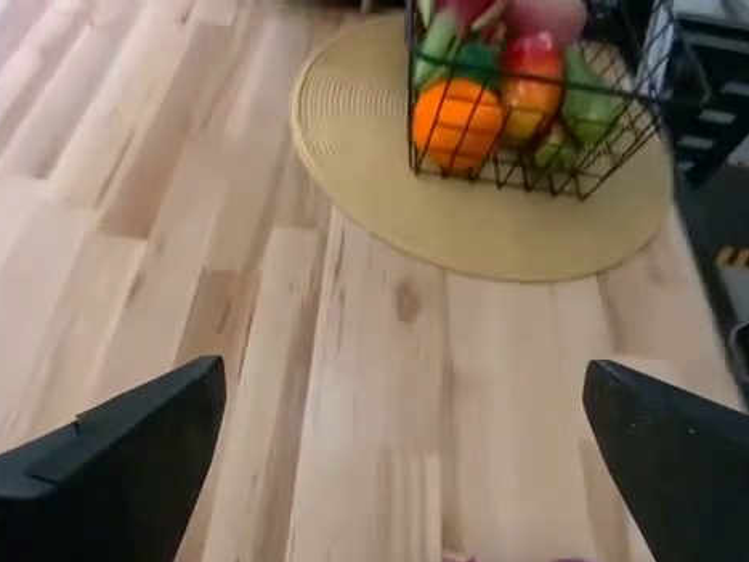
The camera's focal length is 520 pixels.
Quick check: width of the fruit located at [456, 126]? 7.2 centimetres
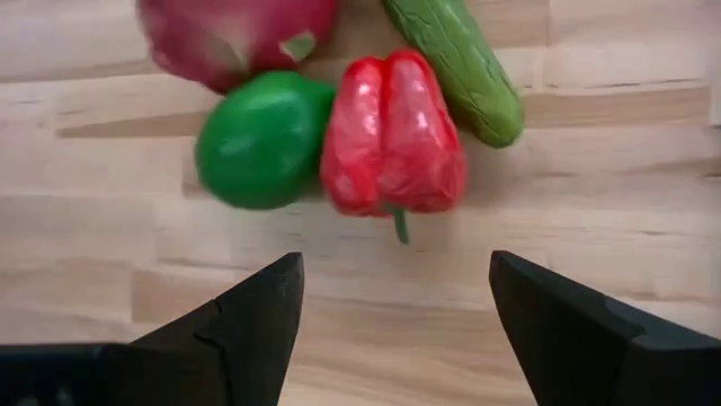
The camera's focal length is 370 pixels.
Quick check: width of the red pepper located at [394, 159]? 5.8 centimetres
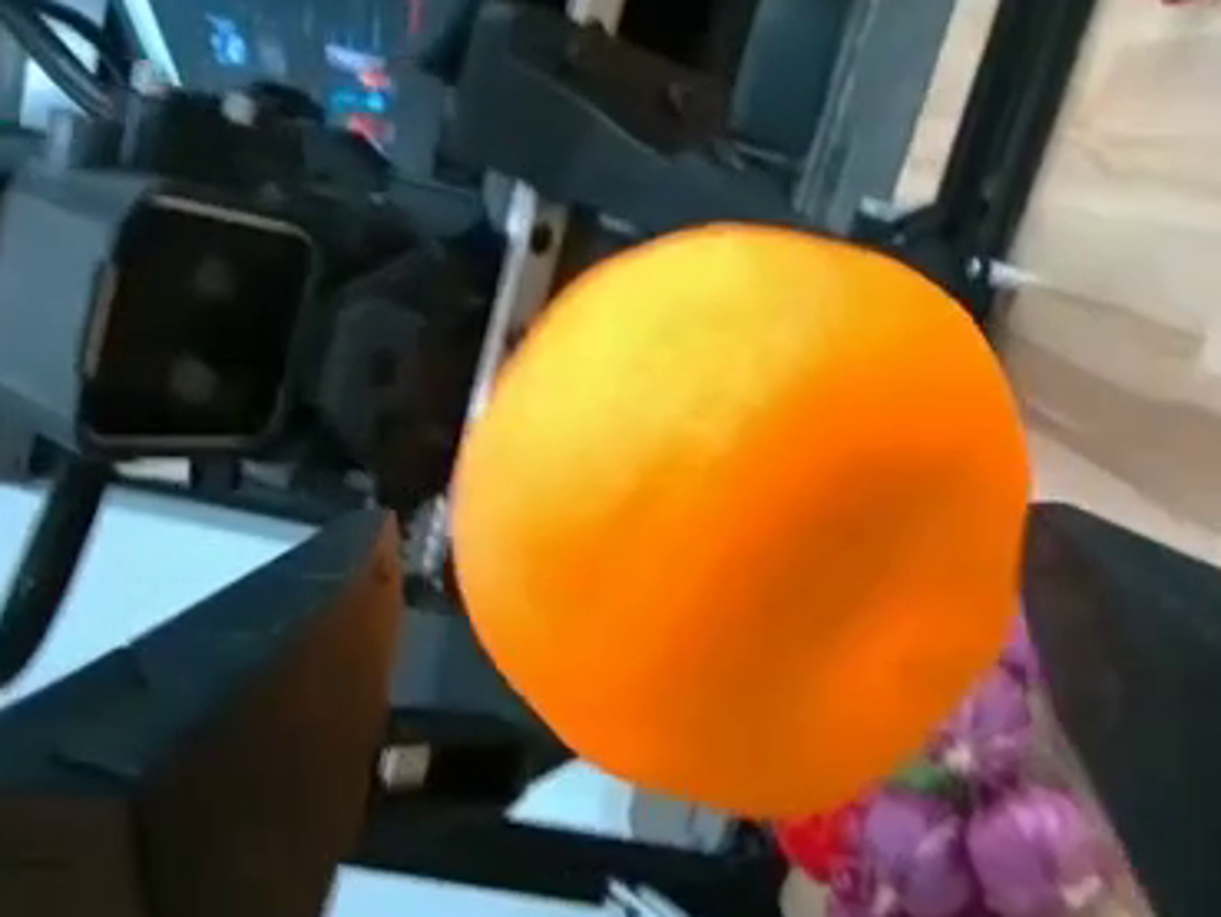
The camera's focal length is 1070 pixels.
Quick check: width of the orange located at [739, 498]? 7.3 centimetres
